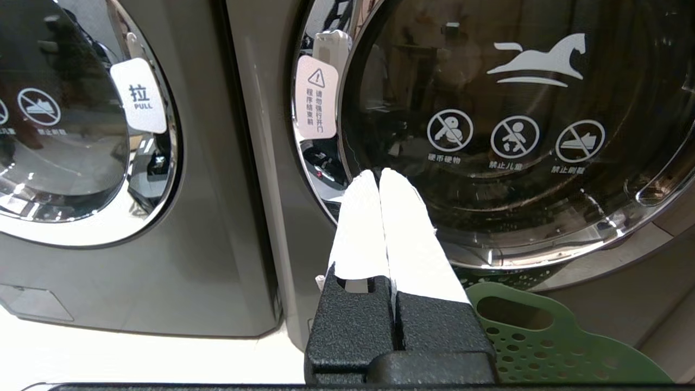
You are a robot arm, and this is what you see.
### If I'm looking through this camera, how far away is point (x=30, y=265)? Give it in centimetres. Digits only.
70.0

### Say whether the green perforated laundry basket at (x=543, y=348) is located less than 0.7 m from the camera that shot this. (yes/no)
Yes.

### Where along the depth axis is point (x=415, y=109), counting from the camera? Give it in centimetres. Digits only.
41.4

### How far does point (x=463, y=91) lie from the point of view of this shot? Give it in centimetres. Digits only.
39.4

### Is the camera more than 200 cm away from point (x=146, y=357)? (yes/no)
No.

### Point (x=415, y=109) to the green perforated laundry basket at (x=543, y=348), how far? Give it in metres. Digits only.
0.403

